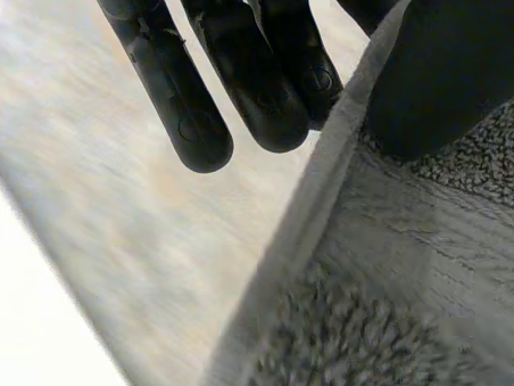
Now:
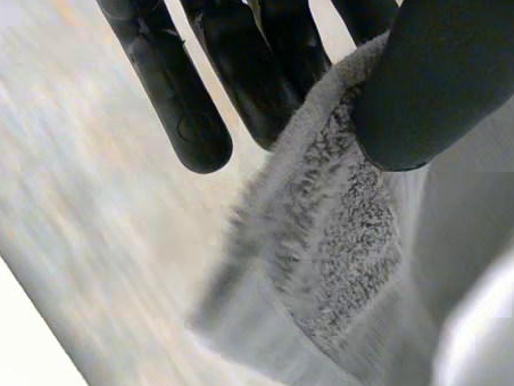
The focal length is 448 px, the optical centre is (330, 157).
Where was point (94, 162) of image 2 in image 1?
[174, 212]
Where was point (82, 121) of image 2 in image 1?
[162, 173]
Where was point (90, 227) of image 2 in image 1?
[170, 276]
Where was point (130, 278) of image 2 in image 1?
[208, 326]
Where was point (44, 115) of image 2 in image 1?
[127, 168]
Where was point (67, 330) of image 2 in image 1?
[149, 378]
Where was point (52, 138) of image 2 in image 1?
[135, 189]
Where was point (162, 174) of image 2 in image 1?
[237, 224]
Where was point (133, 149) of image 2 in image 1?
[210, 199]
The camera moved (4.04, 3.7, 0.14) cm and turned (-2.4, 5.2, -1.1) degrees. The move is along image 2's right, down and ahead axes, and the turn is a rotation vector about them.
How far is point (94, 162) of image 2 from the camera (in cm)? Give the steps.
Same point in image 1: (174, 212)
Lens distortion: small
Corrected for the turn = (174, 212) rotated by (2.4, -5.2, 1.1) degrees = (127, 191)
Parallax in x = 127 - 94 = 33 px
Pixels from centre = 127 - 330 = -203 px
Depth = (focal length * move right - pixels from centre * move ahead) / parallax = (448 * 4.04 - (-203) * 0.14) / 33 = (1809.92 - (-28.42)) / 33 = 1838.34 / 33 = 55.7 cm
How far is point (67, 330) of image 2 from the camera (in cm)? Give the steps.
Same point in image 1: (149, 378)
Lens distortion: small
Corrected for the turn = (149, 378) rotated by (2.4, -5.2, 1.1) degrees = (100, 360)
Parallax in x = 100 - 67 = 33 px
Pixels from centre = 100 - 330 = -230 px
Depth = (focal length * move right - pixels from centre * move ahead) / parallax = (448 * 4.04 - (-230) * 0.14) / 33 = (1809.92 - (-32.2)) / 33 = 1842.12 / 33 = 55.8 cm
